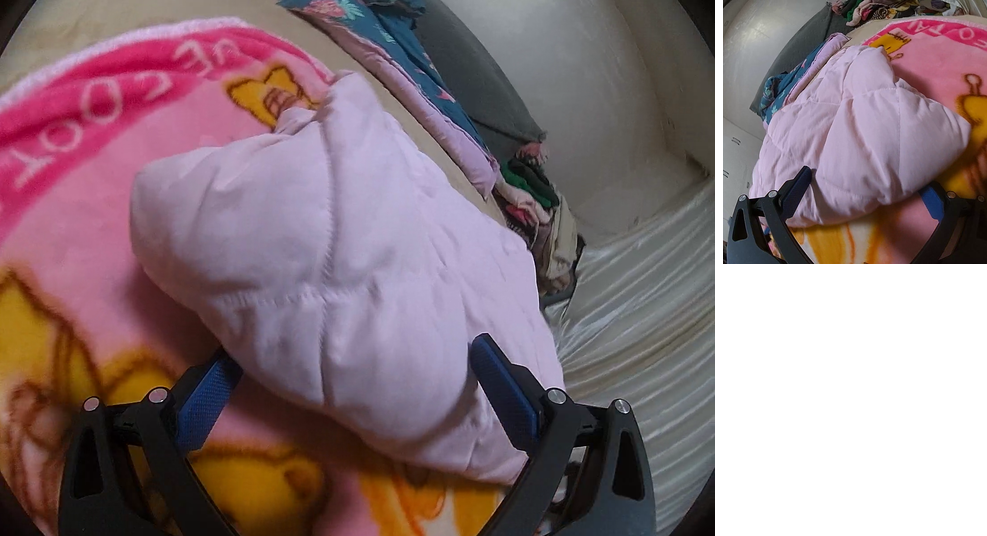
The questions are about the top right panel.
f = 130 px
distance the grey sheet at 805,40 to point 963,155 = 199.8cm
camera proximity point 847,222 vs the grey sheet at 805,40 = Point 847,222
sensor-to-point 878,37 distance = 36.9cm
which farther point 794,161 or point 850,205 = Point 794,161
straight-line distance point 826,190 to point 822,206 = 1.9cm
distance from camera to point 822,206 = 9.7cm
